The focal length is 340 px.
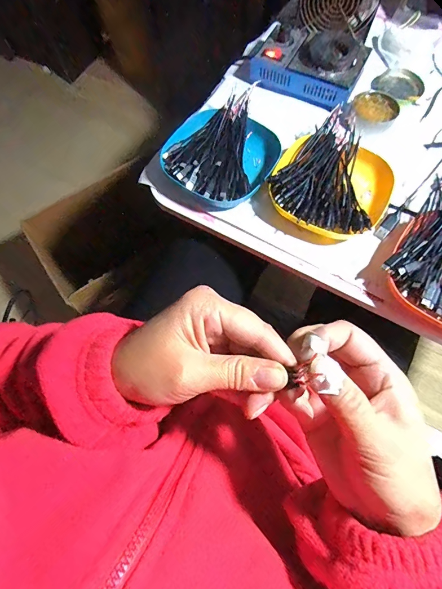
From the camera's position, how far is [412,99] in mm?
492

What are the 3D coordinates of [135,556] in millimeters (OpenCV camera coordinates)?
(-46, 140, 182)

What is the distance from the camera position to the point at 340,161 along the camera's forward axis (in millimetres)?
424

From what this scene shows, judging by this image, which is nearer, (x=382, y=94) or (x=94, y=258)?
(x=382, y=94)

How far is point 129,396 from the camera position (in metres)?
0.205

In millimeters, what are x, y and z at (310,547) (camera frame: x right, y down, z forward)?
(56, 160, 217)

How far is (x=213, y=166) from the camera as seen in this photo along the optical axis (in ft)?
1.382

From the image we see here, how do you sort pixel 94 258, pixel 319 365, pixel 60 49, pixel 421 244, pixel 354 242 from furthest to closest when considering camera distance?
pixel 60 49
pixel 94 258
pixel 354 242
pixel 421 244
pixel 319 365

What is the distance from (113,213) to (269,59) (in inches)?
18.80

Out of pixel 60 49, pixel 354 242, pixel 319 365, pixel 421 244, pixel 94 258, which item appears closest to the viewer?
pixel 319 365

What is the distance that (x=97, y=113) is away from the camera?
1.188m

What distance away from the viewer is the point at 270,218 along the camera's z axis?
0.433 meters

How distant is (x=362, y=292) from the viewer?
38.8cm

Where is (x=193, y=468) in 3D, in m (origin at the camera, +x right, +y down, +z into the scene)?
(-0.020, 0.128, 0.250)

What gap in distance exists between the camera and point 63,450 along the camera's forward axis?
0.666 feet

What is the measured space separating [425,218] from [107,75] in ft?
3.784

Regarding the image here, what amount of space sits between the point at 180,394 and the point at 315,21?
2.027 feet

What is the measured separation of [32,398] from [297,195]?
0.333 metres

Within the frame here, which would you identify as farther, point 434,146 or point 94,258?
point 94,258

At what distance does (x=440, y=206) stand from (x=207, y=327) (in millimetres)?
344

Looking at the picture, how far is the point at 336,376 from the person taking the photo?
18.5 centimetres

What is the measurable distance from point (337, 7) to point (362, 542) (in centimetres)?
66.3

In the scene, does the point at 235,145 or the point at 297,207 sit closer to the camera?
the point at 297,207
